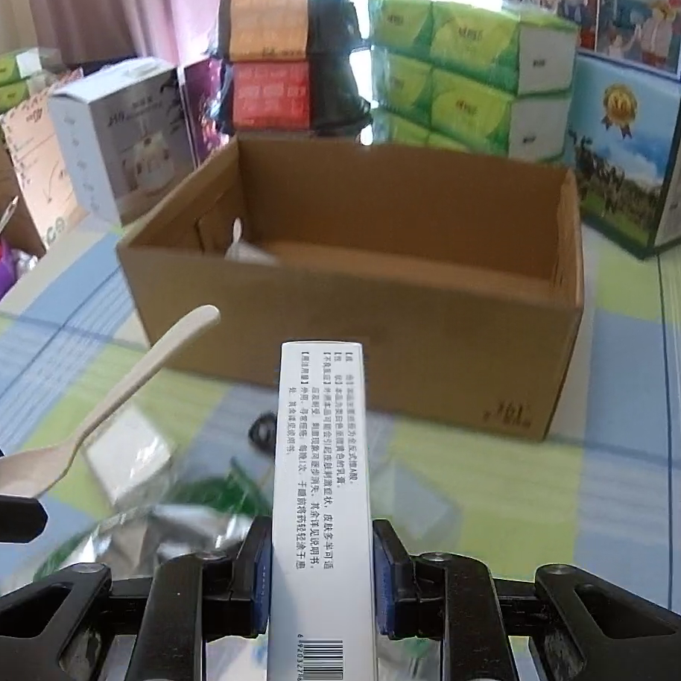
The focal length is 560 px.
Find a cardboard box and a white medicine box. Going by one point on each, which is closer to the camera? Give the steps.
Cardboard box: pixel (360, 286), depth ≈ 34.9 cm
White medicine box: pixel (319, 480), depth ≈ 13.6 cm
Comparison: 13.6 < 34.9
Closer: white medicine box
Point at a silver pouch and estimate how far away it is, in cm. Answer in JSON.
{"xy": [188, 524], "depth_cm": 33.5}
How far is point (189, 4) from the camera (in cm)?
134.8
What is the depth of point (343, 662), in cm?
11.1
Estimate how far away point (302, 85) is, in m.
0.594
